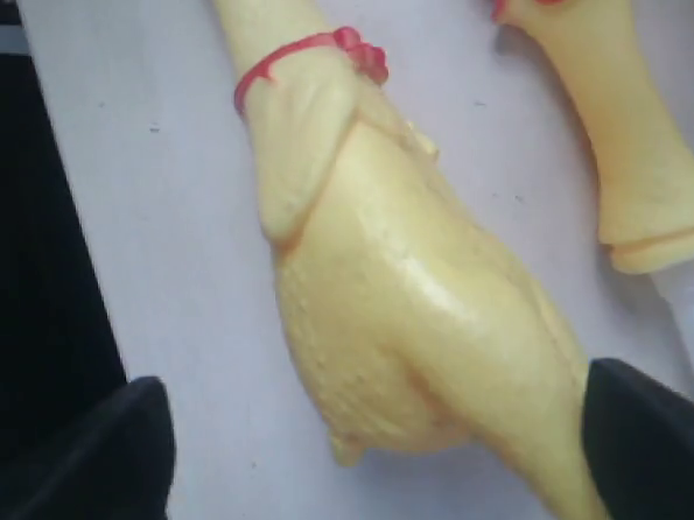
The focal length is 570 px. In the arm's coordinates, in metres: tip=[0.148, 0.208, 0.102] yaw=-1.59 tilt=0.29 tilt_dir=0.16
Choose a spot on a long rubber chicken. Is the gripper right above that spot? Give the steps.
Long rubber chicken: at (661, 209)
Spot straight below the gripper: (385, 315)
Error right in the image ≈ 0.097 m
Error up in the image ≈ 0.046 m
Image right, in the arm's axes = (cos(yaw), sin(yaw)) = (cos(-1.59), sin(-1.59)) = (-0.019, -1.000)
Image up, in the arm's axes = (-sin(yaw), cos(yaw)) = (1.000, -0.019)
Move = error right × image right + error up × image up = 0.097 × (-0.019, -1.000) + 0.046 × (1.000, -0.019) = (0.044, -0.098) m
Target = tip + move = (0.148, 0.208) + (0.044, -0.098) = (0.192, 0.110) m
Distance to move = √(0.044² + (-0.098)²) = 0.107 m
Lined up (within 0.02 m)? 0.107 ≥ 0.02, so no
